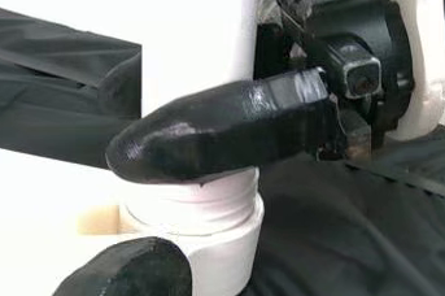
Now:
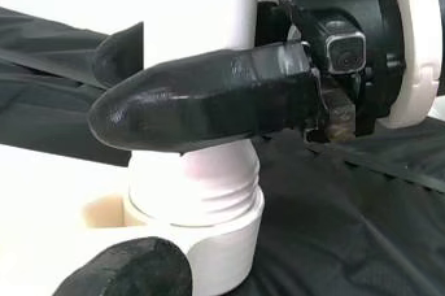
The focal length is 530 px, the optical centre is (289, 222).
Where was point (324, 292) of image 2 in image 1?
[326, 294]
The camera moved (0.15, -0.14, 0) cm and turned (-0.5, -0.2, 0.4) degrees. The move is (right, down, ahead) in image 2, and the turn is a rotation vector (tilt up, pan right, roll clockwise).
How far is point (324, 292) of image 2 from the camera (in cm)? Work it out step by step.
Match in image 1: (326, 294)
Lens distortion: small
Corrected for the turn = (326, 294) rotated by (0.5, 0.2, -0.4) degrees = (328, 289)
Shift in x = 328 − 324 = 4 px, too small to triangulate
Depth by eye ≈ 22.5 cm
